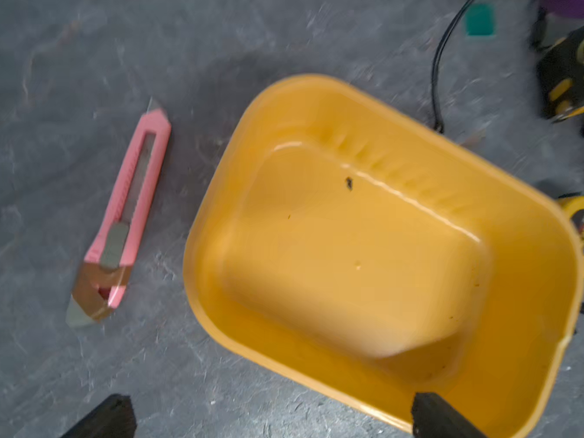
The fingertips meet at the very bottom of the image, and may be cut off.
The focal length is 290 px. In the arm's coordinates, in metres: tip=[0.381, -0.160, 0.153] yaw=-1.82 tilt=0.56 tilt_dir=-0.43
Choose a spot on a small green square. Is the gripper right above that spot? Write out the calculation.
Small green square: at (478, 14)
Spot straight below the gripper: (251, 355)
Offset right in the image ~ 0.207 m
Offset up in the image ~ 0.259 m
Image right, in the arm's axes = (cos(yaw), sin(yaw)) = (cos(-1.82), sin(-1.82)) = (-0.247, -0.969)
Image up, in the arm's axes = (-sin(yaw), cos(yaw)) = (0.969, -0.247)
Move = offset right * image right + offset up * image up = 0.207 * (-0.247, -0.969) + 0.259 * (0.969, -0.247) = (0.200, -0.265) m
Goal = tip + move = (0.381, -0.160) + (0.200, -0.265) = (0.581, -0.425) m
Length of the move = sqrt(0.200**2 + (-0.265)**2) = 0.332 m
Lined up (within 0.02 m)? 0.332 >= 0.02, so no
